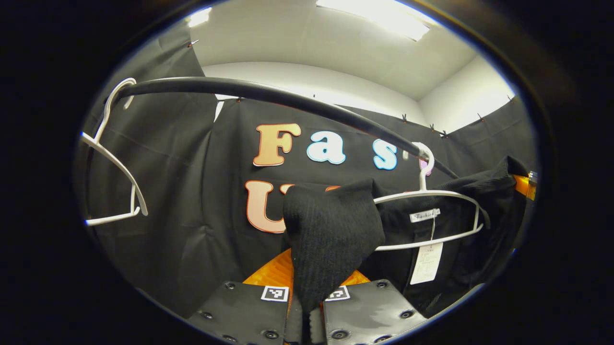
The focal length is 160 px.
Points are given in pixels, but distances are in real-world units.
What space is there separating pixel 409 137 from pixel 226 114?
1.403 metres

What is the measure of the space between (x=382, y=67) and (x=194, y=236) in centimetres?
280.7

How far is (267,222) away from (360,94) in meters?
1.859

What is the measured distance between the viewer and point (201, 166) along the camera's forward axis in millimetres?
755

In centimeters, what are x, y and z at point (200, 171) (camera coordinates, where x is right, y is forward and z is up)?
(-61.8, 74.5, 1.7)

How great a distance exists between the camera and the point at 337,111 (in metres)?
0.140

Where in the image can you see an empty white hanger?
(111, 155)

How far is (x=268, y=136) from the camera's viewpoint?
34.35 inches

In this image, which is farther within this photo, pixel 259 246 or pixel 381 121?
pixel 381 121

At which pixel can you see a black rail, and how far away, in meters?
(288, 98), 0.125 meters

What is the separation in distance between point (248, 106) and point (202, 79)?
100.1 centimetres

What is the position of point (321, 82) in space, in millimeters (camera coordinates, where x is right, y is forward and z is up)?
(178, 1540, 1269)

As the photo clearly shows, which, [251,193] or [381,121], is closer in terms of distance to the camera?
[251,193]

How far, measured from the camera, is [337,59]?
1.483 m

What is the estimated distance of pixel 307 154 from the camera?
869mm

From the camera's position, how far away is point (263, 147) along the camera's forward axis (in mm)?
858

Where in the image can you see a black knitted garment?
(331, 225)

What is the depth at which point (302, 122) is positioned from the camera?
0.921 metres

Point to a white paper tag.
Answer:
[427,261]

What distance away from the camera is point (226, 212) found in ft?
2.610
